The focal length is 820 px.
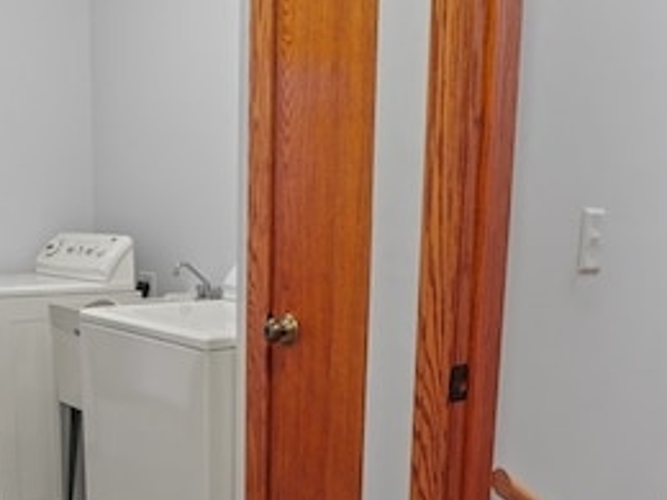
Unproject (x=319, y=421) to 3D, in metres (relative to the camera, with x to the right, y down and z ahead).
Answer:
(-0.03, 0.39, 1.77)

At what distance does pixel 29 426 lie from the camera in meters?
3.05

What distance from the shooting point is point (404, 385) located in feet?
4.42

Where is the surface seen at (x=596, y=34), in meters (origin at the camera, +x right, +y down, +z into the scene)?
(0.46, -0.37, 1.51)

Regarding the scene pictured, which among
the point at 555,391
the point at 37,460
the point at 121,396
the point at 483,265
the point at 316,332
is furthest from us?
the point at 37,460

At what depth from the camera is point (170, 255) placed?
3.42 meters

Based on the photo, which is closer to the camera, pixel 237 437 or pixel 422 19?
pixel 422 19

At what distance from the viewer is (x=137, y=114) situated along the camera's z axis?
361cm

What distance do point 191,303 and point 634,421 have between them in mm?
1475

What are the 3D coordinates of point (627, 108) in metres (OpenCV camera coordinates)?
(0.56, -0.26, 1.62)

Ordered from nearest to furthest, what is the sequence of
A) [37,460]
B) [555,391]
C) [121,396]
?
[555,391], [121,396], [37,460]

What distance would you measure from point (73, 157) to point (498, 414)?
2968 millimetres

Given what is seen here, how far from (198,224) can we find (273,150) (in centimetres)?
143

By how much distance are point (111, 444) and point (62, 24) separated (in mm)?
2197

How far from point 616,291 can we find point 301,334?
68cm

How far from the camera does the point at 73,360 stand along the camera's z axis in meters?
2.94

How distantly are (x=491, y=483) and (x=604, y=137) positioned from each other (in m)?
0.68

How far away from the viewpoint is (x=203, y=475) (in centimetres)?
198

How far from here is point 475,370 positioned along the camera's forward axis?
4.21ft

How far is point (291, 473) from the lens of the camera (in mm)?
1844

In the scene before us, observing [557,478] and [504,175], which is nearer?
[504,175]

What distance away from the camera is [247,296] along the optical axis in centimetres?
196

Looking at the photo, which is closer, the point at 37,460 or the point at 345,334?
the point at 345,334
